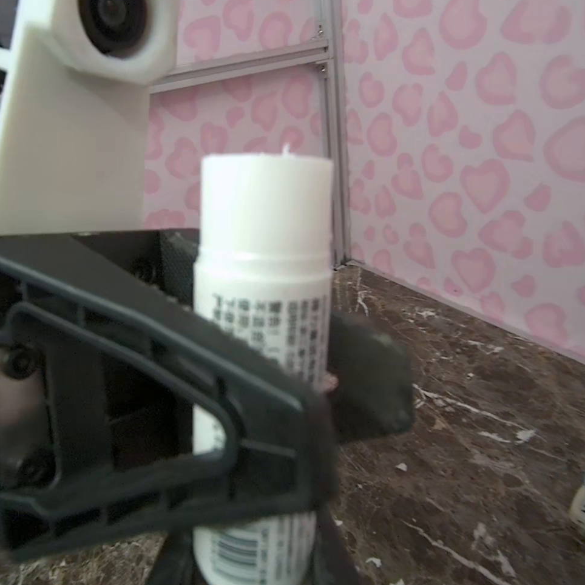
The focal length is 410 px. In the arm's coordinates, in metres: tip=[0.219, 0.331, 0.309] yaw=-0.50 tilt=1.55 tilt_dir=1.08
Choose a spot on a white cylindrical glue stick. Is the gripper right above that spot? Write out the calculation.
White cylindrical glue stick: at (264, 252)
Spot straight below the gripper: (243, 497)
Error right in the image ≈ 0.014 m
Error up in the image ≈ 0.000 m
Image right, in the arm's axes = (cos(yaw), sin(yaw)) = (cos(-0.50), sin(-0.50)) = (0.878, -0.479)
Image up, in the arm's axes = (-sin(yaw), cos(yaw)) = (0.479, 0.878)
Move = error right × image right + error up × image up = 0.014 × (0.878, -0.479) + 0.000 × (0.479, 0.878) = (0.012, -0.007) m
Goal = tip + move = (0.219, 0.331) + (0.012, -0.007) = (0.231, 0.324) m
Distance to move = √(0.012² + (-0.007)²) = 0.014 m
Lined up (within 0.02 m)? 0.014 < 0.02, so yes
